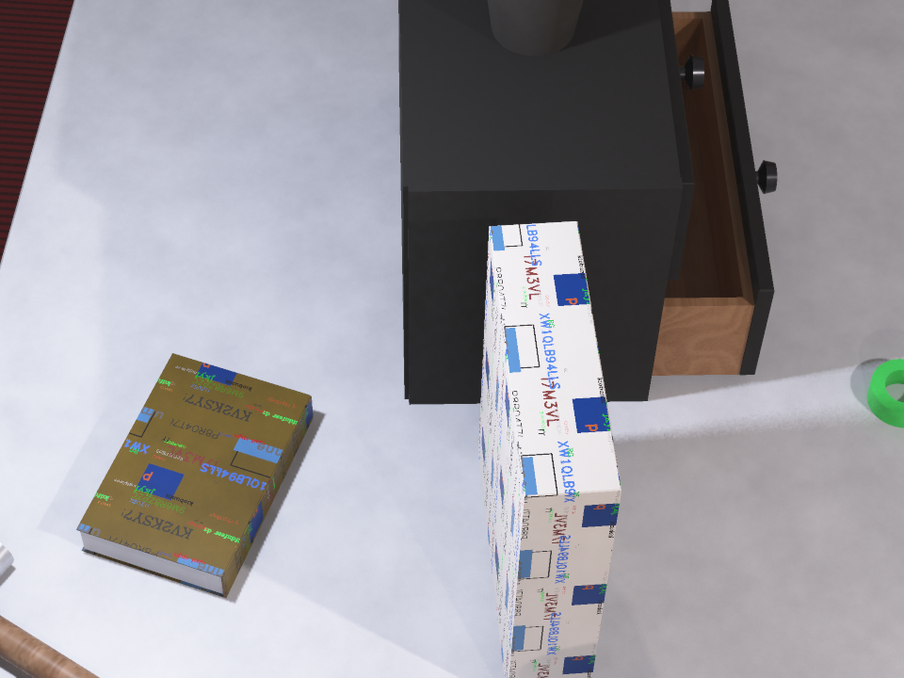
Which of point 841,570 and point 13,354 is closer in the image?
point 841,570

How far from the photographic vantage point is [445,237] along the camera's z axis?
1.41m

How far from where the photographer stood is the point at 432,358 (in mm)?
1529

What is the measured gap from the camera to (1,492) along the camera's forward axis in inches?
59.97

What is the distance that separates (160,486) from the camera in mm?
1492

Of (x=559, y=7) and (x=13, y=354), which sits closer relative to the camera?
(x=559, y=7)

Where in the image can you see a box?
(545,452)

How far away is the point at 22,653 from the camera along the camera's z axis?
1.42 m

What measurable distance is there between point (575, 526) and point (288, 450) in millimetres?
353

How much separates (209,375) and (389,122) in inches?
12.92

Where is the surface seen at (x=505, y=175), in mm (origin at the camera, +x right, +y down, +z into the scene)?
(37, -113, 1382)

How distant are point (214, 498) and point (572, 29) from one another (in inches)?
17.17

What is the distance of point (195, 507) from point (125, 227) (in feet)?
1.01

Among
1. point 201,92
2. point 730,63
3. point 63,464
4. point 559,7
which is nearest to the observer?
point 559,7

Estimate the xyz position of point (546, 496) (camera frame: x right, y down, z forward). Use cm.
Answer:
(5.7, 9.6, 120.5)

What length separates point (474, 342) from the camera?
4.966 feet

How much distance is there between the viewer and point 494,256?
1.31 m

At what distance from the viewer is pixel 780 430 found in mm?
1569
